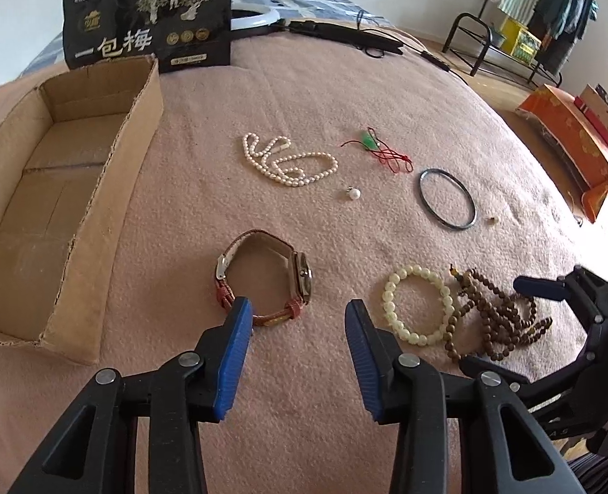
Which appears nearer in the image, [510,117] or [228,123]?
[228,123]

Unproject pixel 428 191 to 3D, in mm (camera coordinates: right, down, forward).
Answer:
(118, -51, 249)

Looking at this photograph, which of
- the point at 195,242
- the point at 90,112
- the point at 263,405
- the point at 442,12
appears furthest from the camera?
the point at 442,12

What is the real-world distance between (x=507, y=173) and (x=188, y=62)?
1.458 ft

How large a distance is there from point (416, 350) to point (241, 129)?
0.237 metres

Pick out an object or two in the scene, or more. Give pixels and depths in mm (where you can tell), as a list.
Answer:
- watch [267,279]: 183 mm
- cardboard box [40,219]

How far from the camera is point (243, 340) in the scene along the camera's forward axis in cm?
10.0

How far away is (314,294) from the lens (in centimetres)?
18.5

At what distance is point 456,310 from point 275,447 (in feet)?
0.497

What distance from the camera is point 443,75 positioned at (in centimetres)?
42.6

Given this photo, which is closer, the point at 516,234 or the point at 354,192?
the point at 354,192

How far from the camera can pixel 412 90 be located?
0.352 m

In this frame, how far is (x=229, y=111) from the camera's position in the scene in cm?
26.0

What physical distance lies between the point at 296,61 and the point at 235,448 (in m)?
0.429

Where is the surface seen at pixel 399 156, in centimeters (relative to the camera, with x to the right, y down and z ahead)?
(9.1, -8.5, 25.1)

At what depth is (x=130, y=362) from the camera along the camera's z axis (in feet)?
0.464

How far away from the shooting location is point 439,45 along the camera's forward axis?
5.180ft

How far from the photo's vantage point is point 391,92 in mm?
333
